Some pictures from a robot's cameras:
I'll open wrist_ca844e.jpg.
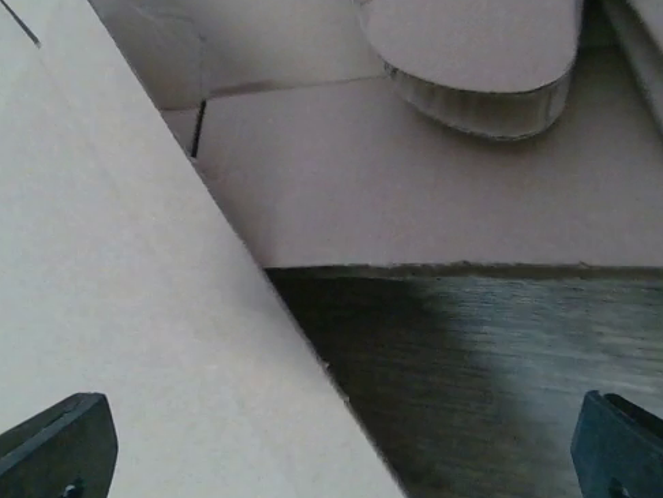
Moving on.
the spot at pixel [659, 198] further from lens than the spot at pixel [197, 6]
no
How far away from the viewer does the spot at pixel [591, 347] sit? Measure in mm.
128 mm
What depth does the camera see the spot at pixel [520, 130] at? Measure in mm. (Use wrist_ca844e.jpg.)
106 mm
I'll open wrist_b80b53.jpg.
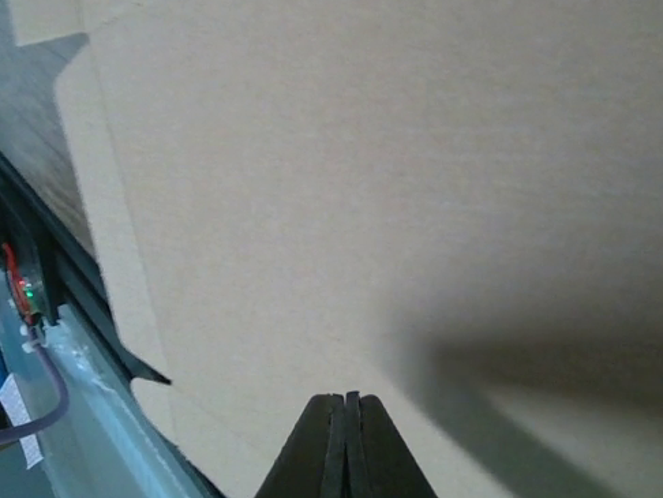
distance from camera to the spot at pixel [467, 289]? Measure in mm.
88 mm
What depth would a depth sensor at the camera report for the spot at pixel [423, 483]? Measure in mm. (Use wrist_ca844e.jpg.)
146 mm
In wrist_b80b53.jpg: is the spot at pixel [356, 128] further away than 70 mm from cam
yes
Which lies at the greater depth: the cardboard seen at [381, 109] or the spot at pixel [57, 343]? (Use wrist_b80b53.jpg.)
the spot at pixel [57, 343]
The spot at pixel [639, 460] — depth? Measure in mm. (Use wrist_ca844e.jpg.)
75 mm
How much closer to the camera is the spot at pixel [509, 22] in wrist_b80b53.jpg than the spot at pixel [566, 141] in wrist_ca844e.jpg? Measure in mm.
33 mm
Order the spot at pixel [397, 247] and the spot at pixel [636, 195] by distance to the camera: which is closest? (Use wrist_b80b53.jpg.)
the spot at pixel [636, 195]
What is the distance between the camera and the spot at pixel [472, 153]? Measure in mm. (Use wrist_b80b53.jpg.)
80 mm
